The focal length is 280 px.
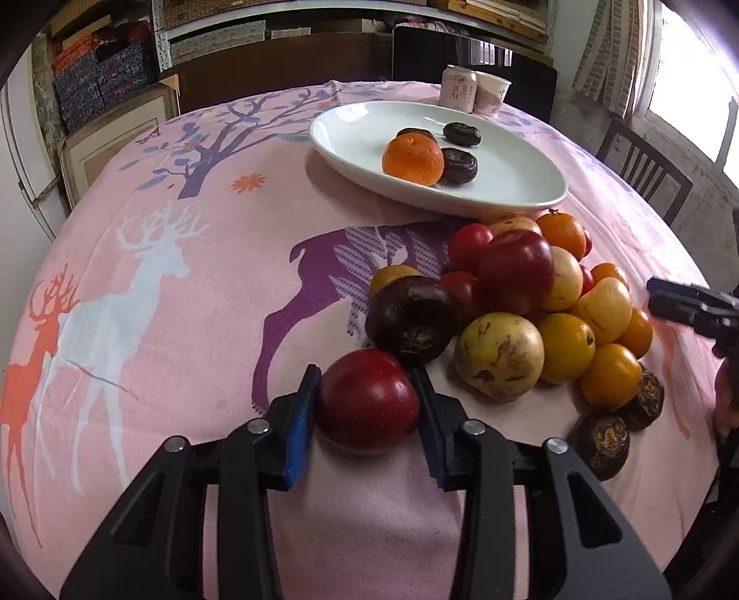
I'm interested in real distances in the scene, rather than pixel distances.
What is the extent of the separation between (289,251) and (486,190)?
17.8 cm

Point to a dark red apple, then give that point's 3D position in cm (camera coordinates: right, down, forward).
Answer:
(366,401), at (0.1, 3.2, 9.0)

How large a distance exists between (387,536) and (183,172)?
359mm

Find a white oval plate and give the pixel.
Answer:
(508,184)

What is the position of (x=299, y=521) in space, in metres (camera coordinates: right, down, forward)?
(-0.027, 0.087, 0.088)

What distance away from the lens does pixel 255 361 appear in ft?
0.431

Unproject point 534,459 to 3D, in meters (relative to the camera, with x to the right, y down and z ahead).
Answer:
(0.052, 0.047, 0.066)

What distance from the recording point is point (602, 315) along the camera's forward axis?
11.1 cm

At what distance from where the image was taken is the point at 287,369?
5.13 inches

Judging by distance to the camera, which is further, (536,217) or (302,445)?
(536,217)

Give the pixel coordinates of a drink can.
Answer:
(457, 87)

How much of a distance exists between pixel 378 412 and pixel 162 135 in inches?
22.54

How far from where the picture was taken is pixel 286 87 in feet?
2.813

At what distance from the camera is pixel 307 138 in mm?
285

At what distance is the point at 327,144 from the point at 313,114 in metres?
0.204

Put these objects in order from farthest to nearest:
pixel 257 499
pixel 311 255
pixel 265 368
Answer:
1. pixel 311 255
2. pixel 265 368
3. pixel 257 499

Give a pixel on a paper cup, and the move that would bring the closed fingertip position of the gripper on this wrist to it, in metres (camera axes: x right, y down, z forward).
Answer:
[492, 94], offset (0.232, -0.419, 0.245)

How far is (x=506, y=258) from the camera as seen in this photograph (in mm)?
111

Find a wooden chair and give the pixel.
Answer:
[647,170]

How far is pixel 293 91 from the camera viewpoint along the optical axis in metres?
0.437

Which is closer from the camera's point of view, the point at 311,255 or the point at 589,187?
the point at 311,255

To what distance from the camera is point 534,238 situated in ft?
0.359
